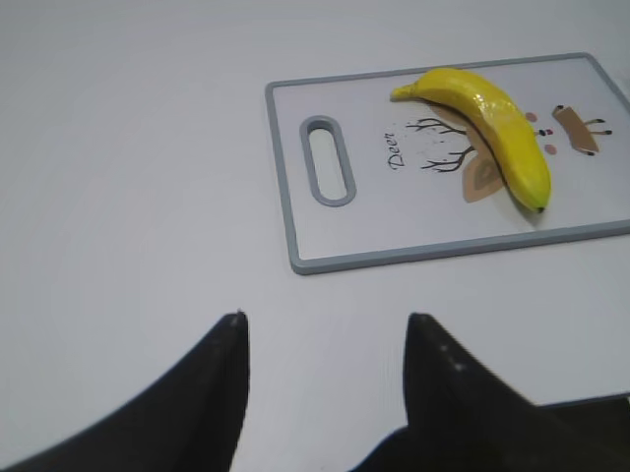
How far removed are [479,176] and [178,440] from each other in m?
0.409

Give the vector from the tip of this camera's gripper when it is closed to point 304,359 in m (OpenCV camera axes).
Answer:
(-0.011, 0.067, 0.229)

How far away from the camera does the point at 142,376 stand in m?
0.343

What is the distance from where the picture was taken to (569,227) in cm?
40.6

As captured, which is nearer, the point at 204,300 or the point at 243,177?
the point at 204,300

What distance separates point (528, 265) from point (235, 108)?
1.027ft

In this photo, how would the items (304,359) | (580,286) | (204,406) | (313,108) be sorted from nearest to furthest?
(204,406), (304,359), (580,286), (313,108)

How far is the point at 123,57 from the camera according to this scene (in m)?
0.543

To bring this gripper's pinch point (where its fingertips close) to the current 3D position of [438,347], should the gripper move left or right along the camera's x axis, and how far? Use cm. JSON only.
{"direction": "right", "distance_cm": 2.3}

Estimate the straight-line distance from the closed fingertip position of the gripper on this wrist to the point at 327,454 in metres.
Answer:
0.227

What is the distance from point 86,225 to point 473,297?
32.6 centimetres

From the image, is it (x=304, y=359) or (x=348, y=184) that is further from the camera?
(x=348, y=184)

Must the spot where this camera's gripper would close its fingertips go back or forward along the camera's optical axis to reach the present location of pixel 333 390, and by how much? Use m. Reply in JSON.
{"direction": "forward", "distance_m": 0.216}

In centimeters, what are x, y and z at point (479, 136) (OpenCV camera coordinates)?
(15.6, -8.2, 46.5)

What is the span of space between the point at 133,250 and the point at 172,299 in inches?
2.36

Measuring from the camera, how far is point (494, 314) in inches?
14.44

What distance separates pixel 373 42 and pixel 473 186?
0.224 m

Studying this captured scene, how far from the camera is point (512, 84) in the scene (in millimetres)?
506

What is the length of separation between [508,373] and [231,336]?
0.960 ft

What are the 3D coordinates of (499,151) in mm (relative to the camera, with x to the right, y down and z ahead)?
(162, -62, 430)

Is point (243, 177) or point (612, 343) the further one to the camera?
point (243, 177)

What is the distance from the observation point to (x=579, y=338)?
1.165 ft

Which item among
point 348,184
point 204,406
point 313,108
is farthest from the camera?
point 313,108

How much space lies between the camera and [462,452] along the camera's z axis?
0.277ft

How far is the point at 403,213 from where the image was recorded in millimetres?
416

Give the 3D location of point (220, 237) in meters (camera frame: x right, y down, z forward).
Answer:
(-0.082, 0.014, 0.408)

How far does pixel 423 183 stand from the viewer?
0.434 m
